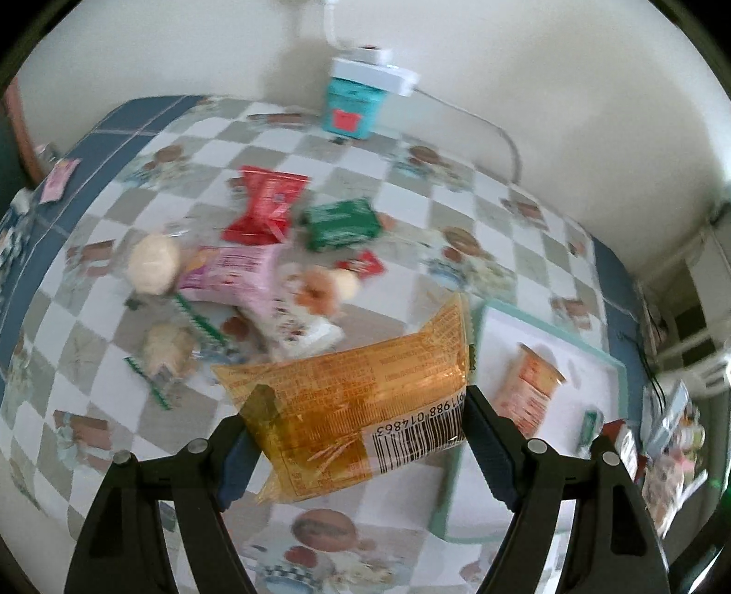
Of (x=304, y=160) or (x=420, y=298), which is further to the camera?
(x=304, y=160)

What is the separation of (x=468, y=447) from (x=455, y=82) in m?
0.480

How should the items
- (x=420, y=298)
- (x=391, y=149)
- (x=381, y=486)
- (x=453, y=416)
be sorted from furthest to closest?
(x=391, y=149)
(x=420, y=298)
(x=381, y=486)
(x=453, y=416)

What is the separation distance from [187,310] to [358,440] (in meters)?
0.196

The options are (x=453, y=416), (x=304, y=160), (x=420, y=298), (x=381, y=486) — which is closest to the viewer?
(x=453, y=416)

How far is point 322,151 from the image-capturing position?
360 mm

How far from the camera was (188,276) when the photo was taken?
20.7cm

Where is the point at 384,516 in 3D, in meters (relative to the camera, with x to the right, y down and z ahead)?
(0.016, 0.180, 0.182)

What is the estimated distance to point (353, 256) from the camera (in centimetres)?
28.9

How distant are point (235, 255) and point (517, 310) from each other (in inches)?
10.85

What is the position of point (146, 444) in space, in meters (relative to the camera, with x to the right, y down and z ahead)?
(-0.185, 0.120, 0.160)

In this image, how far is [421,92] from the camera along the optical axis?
0.358m

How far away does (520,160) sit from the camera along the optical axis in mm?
407

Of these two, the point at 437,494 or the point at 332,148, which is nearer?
the point at 437,494

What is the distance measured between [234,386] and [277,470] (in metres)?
0.034

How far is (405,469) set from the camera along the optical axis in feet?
0.674

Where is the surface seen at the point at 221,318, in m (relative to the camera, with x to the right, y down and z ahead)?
(-0.127, 0.017, 0.229)

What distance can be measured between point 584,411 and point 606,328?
0.569ft

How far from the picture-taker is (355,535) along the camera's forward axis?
0.558 feet

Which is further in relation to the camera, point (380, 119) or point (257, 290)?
point (380, 119)

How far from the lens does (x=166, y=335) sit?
0.602ft

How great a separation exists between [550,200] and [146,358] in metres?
0.653

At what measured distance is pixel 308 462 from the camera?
0.084 metres
